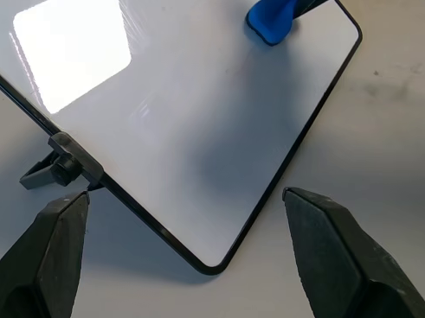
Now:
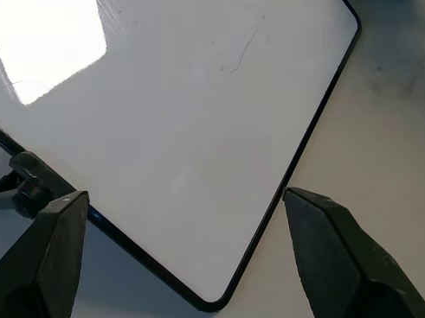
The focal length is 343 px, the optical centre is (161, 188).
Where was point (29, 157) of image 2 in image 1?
[64, 137]
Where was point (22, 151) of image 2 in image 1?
[59, 132]
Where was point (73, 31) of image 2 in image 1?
[101, 37]
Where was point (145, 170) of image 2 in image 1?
[158, 153]
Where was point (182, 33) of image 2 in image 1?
[192, 39]
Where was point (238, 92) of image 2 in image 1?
[241, 90]
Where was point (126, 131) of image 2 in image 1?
[143, 120]
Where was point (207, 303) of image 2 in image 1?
[208, 267]
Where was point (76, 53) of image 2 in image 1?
[103, 55]
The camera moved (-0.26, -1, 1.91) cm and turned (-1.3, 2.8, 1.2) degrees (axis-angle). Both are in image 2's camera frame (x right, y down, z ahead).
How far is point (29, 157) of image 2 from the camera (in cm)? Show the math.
Match in image 1: (64, 137)
Lens distortion: small
Without the rotation = (64, 137) rotated by (1.3, -2.8, -1.2) degrees = (44, 130)
Parallax in y = 130 - 157 = -27 px
Pixels from centre = 130 - 188 = -58 px
Depth = (focal length * move down - pixels from centre * move ahead) / parallax = (343 * (-1) - (-58) * 1.91) / (-27) = (-343 - (-110.78)) / (-27) = -232.22 / (-27) = 8.6 cm
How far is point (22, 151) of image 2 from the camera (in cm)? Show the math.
Match in image 1: (59, 132)
Lens distortion: small
Without the rotation = (59, 132) rotated by (1.3, -2.8, -1.2) degrees = (39, 125)
Parallax in y = 125 - 151 = -26 px
Pixels from centre = 125 - 188 = -63 px
Depth = (focal length * move down - pixels from centre * move ahead) / parallax = (343 * (-1) - (-63) * 1.91) / (-26) = (-343 - (-120.33)) / (-26) = -222.67 / (-26) = 8.6 cm
